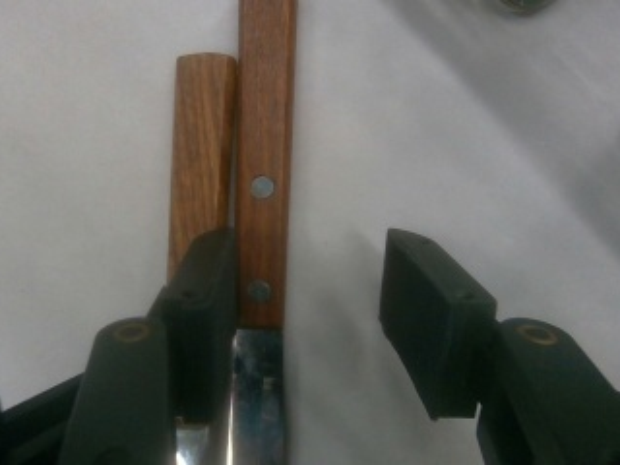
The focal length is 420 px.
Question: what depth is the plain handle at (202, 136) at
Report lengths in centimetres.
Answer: 10.9 centimetres.

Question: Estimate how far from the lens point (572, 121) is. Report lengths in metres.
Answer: 0.123 metres.

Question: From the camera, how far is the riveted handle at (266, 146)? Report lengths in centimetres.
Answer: 11.0 centimetres.

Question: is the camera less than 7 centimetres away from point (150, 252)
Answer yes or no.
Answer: No.

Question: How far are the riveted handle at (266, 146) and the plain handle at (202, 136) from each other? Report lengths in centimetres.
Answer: 1.7 centimetres.

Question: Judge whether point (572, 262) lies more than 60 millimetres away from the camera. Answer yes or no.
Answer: Yes.

